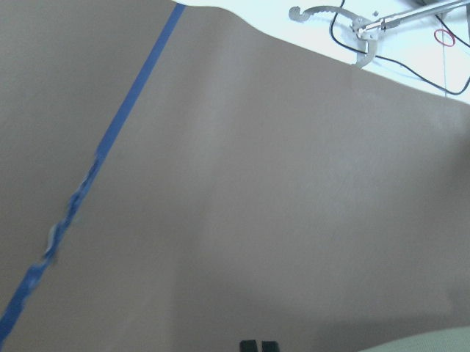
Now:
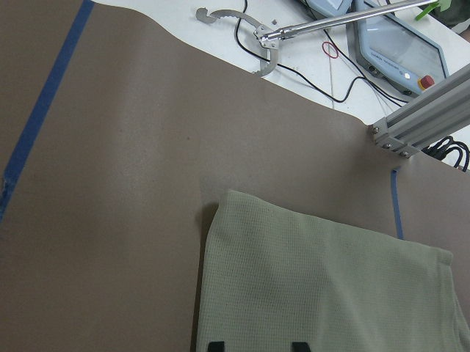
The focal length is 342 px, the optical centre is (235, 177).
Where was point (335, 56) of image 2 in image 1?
[451, 43]
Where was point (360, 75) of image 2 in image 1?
out of view
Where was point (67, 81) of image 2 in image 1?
[155, 74]
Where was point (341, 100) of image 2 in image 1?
[457, 92]
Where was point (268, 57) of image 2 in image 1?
[366, 49]
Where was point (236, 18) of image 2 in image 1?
[332, 13]
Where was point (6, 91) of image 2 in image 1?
[106, 84]
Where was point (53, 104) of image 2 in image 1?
[142, 94]
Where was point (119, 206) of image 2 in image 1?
[190, 184]
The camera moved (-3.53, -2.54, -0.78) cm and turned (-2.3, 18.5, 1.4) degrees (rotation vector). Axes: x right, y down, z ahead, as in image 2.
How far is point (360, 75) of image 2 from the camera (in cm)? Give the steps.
In image 1: out of view, so can't triangulate
Depth by eye ≈ 71.2 cm
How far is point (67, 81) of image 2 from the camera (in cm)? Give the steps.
In image 1: (155, 74)
Lens distortion: small
With the camera's turn undone = (155, 74) rotated by (2.3, -18.5, -1.4) degrees = (18, 46)
Disparity in x = 18 − 67 = -49 px
Pixels from centre = 18 − 235 = -217 px
Depth = (focal length × move right − pixels from centre × move ahead) ÷ disparity = (342 × (-3.53) − (-217) × (-0.78)) ÷ (-49) = (-1207.26 − 169.26) ÷ (-49) = -1376.52 ÷ (-49) = 28.1 cm
